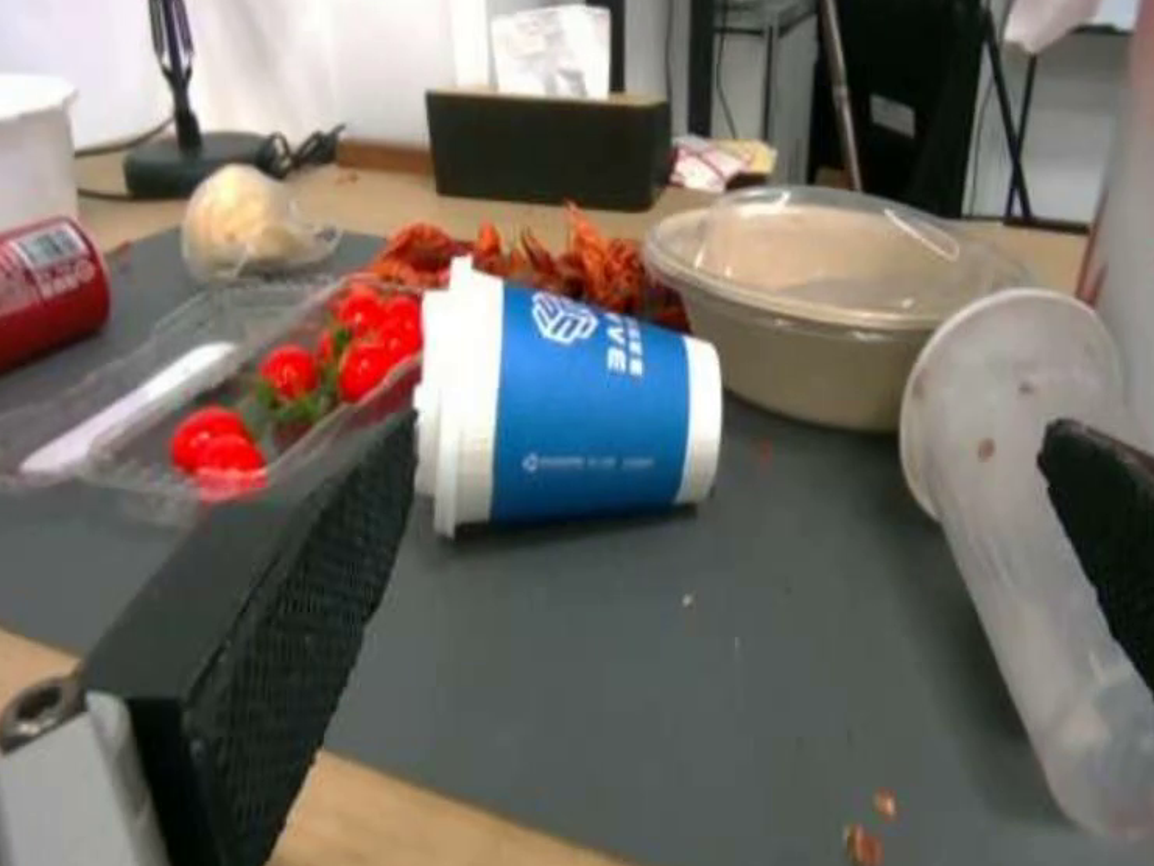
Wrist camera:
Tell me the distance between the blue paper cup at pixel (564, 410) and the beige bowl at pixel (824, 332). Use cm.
12.9 cm
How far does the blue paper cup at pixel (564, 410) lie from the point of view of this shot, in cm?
30.6 cm
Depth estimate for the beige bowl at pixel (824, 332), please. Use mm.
356 mm
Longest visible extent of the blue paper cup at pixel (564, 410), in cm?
12.5 cm
